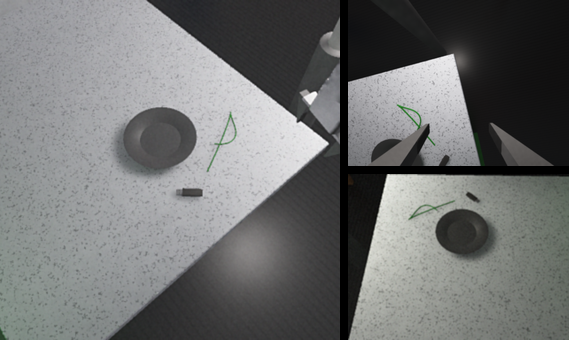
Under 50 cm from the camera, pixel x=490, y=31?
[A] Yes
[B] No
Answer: [B]
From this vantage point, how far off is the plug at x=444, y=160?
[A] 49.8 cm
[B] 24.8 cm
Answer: [B]
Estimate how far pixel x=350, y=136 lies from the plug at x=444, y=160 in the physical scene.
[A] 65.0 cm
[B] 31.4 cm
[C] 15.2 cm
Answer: [B]
